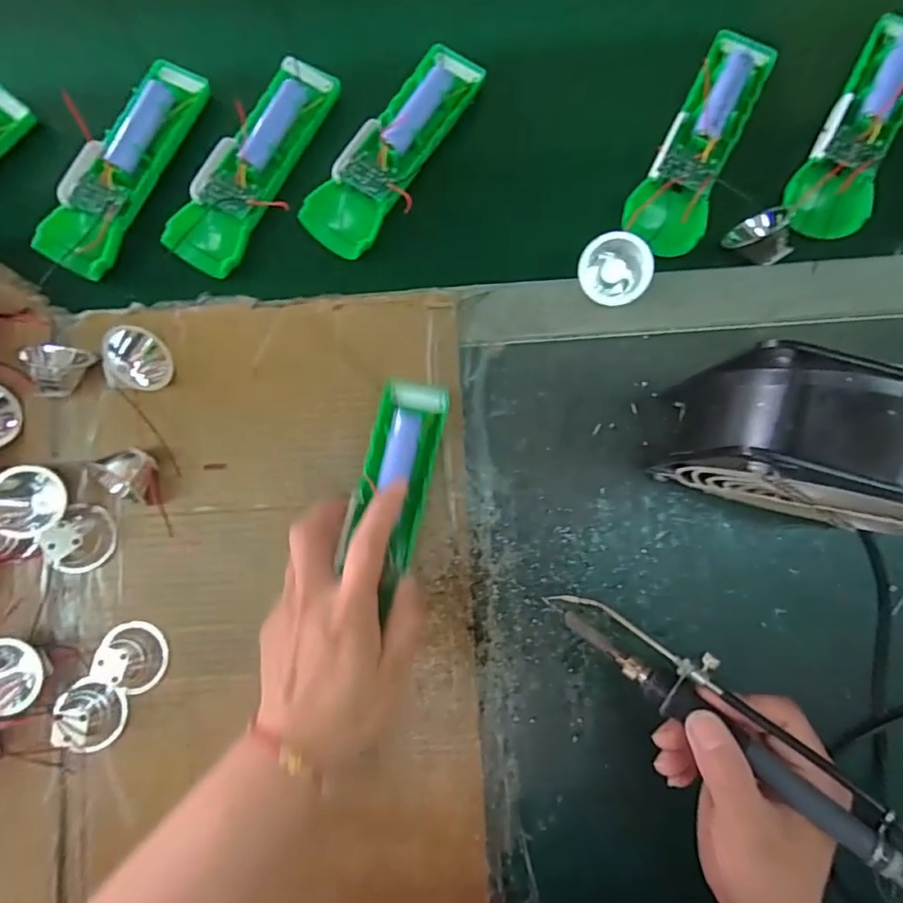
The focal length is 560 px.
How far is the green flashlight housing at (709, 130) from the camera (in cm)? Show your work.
Edge pixels: (745, 36), (655, 257)
Physical span: about 15.6 cm
Span in pixels = sqrt((745 - 655)^2 + (257 - 36)^2) = 239 px
Depth = focal length * physical span / span in pixels = 560 * 15.6 / 239 = 36.6 cm
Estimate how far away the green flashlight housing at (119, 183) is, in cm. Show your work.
Edge pixels: (179, 66), (63, 269)
Physical span: about 16.1 cm
Span in pixels = sqrt((179 - 63)^2 + (269 - 66)^2) = 234 px
Depth = focal length * physical span / span in pixels = 560 * 16.1 / 234 = 38.5 cm
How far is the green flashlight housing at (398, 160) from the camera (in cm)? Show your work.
Edge pixels: (468, 60), (323, 246)
Physical span: about 16.1 cm
Span in pixels = sqrt((468 - 323)^2 + (246 - 60)^2) = 236 px
Depth = focal length * physical span / span in pixels = 560 * 16.1 / 236 = 38.2 cm
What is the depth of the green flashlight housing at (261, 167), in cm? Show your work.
Edge pixels: (319, 69), (187, 264)
Physical span: about 16.0 cm
Span in pixels = sqrt((319 - 187)^2 + (264 - 69)^2) = 235 px
Depth = focal length * physical span / span in pixels = 560 * 16.0 / 235 = 38.1 cm
